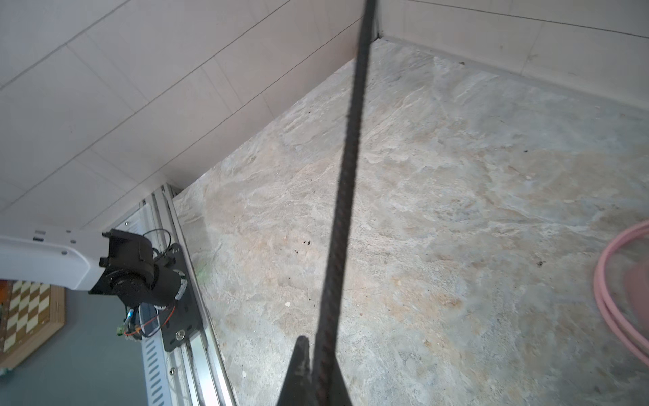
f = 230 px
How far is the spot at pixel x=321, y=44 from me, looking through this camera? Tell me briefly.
It's about 63.4 centimeters away.
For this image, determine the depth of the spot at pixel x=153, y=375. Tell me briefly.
Looks like 38.0 centimeters.
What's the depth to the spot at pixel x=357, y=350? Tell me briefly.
Close to 31.0 centimeters.
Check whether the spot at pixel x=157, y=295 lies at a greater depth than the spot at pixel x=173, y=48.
no
